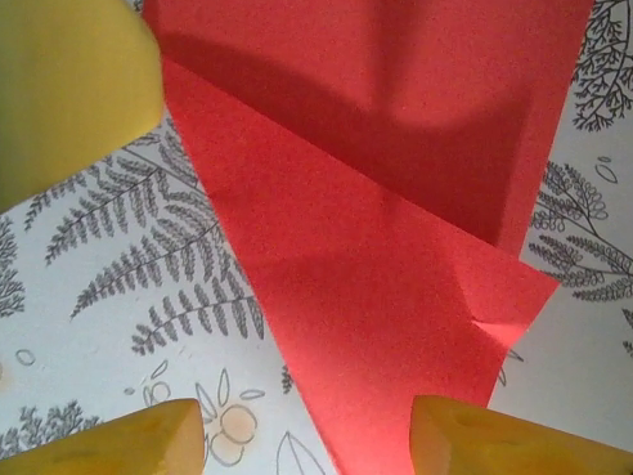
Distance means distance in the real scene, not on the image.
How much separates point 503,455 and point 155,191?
4.40 inches

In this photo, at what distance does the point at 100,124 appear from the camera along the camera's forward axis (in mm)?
62

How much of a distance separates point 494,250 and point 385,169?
3.4cm

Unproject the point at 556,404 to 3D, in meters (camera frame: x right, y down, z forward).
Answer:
(0.060, 0.042, 0.126)

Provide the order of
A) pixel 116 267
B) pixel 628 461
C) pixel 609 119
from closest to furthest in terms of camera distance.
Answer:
1. pixel 628 461
2. pixel 609 119
3. pixel 116 267

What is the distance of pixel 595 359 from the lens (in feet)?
0.410

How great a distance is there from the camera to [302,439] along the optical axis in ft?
0.448

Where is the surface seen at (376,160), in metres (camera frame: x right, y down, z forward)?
(0.015, -0.020, 0.131)

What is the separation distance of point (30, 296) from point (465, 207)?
130 millimetres

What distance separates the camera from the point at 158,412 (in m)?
0.083

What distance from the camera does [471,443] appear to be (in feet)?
0.237

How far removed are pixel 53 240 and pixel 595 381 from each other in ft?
0.505

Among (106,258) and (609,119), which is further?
(106,258)

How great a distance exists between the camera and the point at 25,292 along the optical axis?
15.0cm

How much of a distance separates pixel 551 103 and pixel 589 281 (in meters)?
0.045

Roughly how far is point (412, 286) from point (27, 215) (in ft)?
0.382

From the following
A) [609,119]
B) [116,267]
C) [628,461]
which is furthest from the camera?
[116,267]

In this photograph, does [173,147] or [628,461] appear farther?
[173,147]

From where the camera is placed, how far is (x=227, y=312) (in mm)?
140

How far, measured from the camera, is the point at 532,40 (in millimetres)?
126

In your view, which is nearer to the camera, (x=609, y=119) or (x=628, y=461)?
(x=628, y=461)

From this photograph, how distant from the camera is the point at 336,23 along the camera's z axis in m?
0.127

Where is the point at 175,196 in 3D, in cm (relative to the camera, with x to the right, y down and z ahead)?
(-4.0, -1.2, 14.2)
